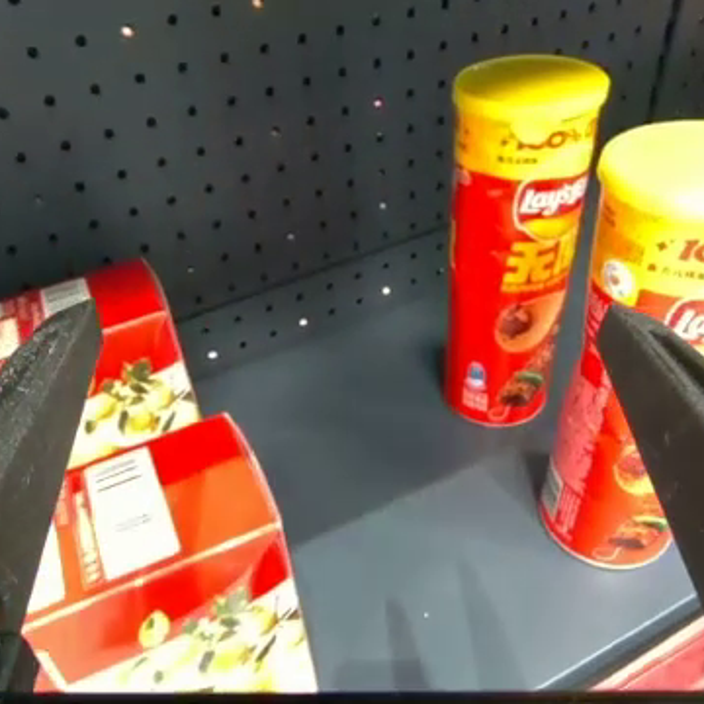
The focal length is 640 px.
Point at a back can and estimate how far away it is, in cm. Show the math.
Position in the image: (515, 233)
Edge pixels: (450, 238), (575, 242)
Size in pixels = √((575 - 450)² + (242 - 238)²) = 125 px
True size ≈ 6.4 cm
Depth = focal length × true size / size in pixels = 640 × 6.4 / 125 = 32.8 cm
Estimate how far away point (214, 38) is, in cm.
37.1
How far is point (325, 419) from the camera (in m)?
0.427
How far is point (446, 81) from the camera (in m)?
0.450
